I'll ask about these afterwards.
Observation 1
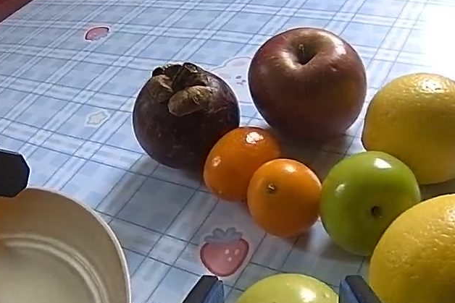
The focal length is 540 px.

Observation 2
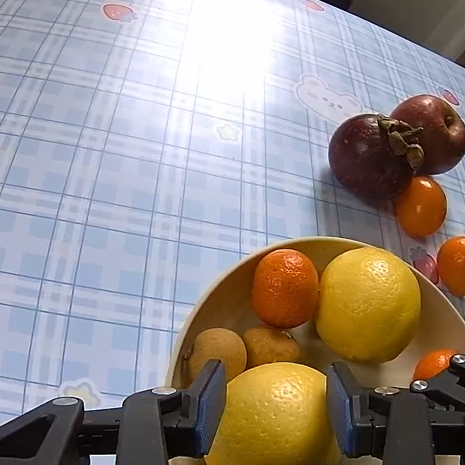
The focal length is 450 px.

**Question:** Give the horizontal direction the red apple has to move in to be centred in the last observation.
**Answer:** left

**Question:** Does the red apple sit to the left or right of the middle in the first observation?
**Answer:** right

